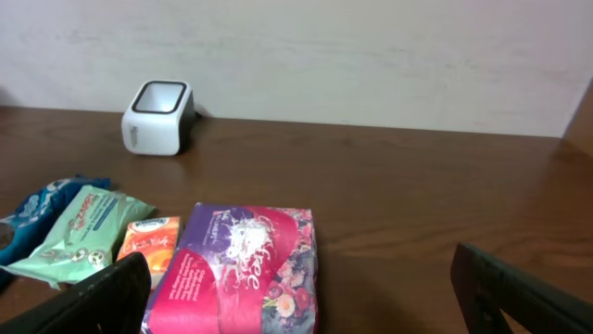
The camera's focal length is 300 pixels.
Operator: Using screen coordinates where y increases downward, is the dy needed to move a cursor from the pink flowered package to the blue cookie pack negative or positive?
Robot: Negative
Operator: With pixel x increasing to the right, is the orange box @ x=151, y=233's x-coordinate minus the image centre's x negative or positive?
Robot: Negative
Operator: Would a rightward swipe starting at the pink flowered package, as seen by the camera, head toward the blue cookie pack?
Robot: No
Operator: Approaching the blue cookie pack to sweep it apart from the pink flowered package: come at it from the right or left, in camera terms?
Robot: Right
